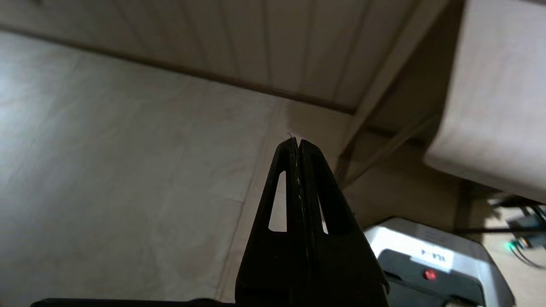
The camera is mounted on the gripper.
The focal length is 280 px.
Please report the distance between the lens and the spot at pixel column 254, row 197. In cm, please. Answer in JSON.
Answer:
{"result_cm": 109.8}
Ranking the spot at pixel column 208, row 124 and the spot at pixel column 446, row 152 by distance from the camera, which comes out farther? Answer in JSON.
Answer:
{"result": "spot at pixel column 208, row 124"}
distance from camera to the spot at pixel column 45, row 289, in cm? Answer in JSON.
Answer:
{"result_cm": 109.9}
